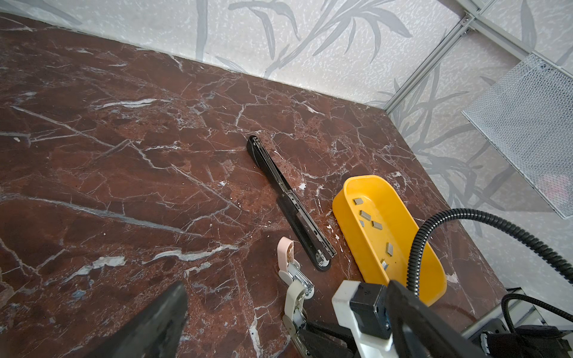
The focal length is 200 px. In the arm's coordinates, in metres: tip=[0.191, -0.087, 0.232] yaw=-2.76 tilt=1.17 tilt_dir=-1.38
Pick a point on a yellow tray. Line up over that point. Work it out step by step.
Yellow tray: pixel (353, 245)
Going straight down, the gripper lands at: (211, 328)
Gap right in the picture ≈ 0.237 m
Gap up in the picture ≈ 0.127 m
Picture right, in the arm's axes = (cos(yaw), sin(yaw)) = (cos(-2.76), sin(-2.76)) = (-0.928, -0.372)
Picture up, in the arm's axes = (-sin(yaw), cos(yaw)) = (0.372, -0.928)
Move = gap right · picture right + gap up · picture up = 0.237 · (-0.928, -0.372) + 0.127 · (0.372, -0.928) = (-0.173, -0.206) m
Goal = tip + move = (0.191, -0.087) + (-0.173, -0.206) = (0.018, -0.293) m
Distance to move = √((-0.173)² + (-0.206)²) = 0.269 m
Lined up before the move (within 0.02 m)? 0.269 ≥ 0.02, so no
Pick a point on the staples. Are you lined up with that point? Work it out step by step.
Staples: pixel (366, 215)
Going straight down, the gripper lands at: (211, 328)
Gap right in the picture ≈ 0.306 m
Gap up in the picture ≈ 0.209 m
Picture right, in the arm's axes = (cos(yaw), sin(yaw)) = (cos(-2.76), sin(-2.76)) = (-0.928, -0.372)
Picture up, in the arm's axes = (-sin(yaw), cos(yaw)) = (0.372, -0.928)
Move = gap right · picture right + gap up · picture up = 0.306 · (-0.928, -0.372) + 0.209 · (0.372, -0.928) = (-0.206, -0.308) m
Goal = tip + move = (0.191, -0.087) + (-0.206, -0.308) = (-0.015, -0.395) m
Distance to move = √((-0.206)² + (-0.308)²) = 0.371 m
Lined up (within 0.02 m)? 0.371 ≥ 0.02, so no
